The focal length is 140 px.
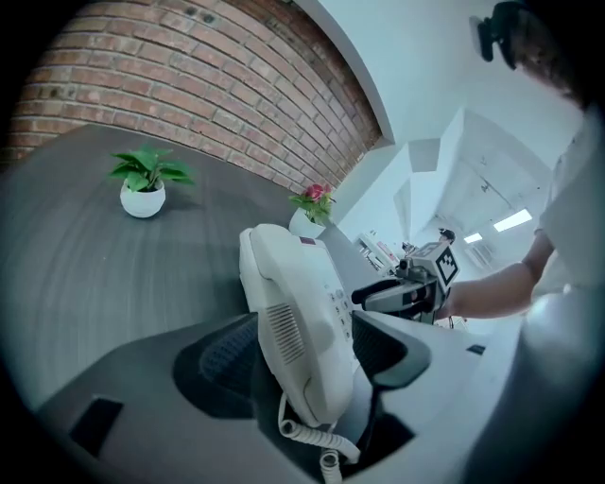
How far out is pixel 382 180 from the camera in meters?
0.83

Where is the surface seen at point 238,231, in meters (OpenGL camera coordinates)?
(-0.118, 0.022, -0.250)

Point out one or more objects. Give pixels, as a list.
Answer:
- coiled cord (317, 443)

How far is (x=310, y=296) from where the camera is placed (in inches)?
4.33

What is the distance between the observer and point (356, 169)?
2.908 ft

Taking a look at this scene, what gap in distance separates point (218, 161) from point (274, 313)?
1.931ft

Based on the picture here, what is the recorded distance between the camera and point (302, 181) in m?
0.78

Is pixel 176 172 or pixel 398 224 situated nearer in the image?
pixel 176 172

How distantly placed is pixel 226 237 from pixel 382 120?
0.97 metres

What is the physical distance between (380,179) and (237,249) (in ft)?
3.12

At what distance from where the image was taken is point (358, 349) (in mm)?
73

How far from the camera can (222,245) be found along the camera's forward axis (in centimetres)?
20.2

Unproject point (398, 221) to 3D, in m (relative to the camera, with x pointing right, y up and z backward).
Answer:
(1.835, 0.411, -2.422)

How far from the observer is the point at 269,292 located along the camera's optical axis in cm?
11.8

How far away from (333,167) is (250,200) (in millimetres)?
660

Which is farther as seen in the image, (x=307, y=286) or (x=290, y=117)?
(x=290, y=117)

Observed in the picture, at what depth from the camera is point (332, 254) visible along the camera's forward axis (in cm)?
45.8

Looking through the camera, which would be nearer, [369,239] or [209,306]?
[209,306]
